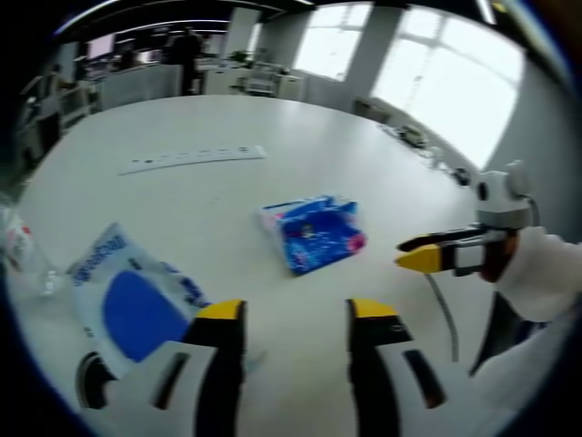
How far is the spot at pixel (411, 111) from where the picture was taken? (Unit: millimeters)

1771 mm

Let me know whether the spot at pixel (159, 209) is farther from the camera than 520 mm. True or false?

false

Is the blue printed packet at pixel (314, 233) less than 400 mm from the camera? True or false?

true

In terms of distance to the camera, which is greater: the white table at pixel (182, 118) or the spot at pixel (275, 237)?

the white table at pixel (182, 118)

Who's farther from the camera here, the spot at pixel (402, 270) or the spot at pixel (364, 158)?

the spot at pixel (364, 158)

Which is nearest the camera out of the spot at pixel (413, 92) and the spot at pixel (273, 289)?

the spot at pixel (273, 289)

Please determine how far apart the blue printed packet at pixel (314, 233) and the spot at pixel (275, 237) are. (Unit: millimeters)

52 mm

